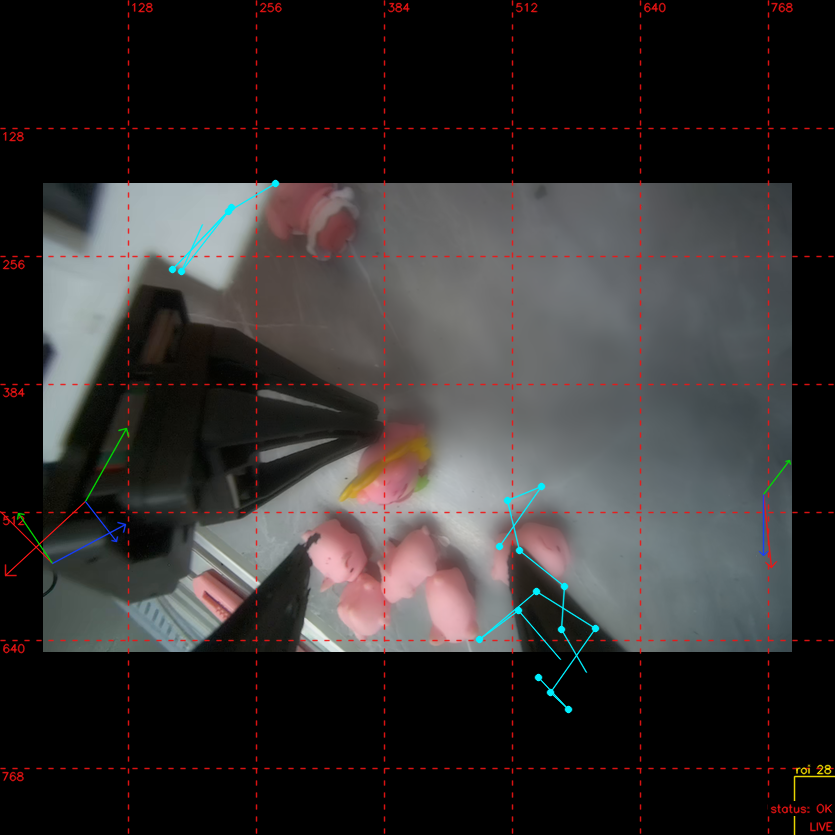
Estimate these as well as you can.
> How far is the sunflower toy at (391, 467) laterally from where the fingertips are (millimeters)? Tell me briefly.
Looks like 8 mm left.
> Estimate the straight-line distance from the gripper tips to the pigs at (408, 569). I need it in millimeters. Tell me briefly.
Close to 89 mm.
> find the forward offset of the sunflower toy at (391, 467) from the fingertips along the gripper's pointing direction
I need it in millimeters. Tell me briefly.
I'd say 60 mm.
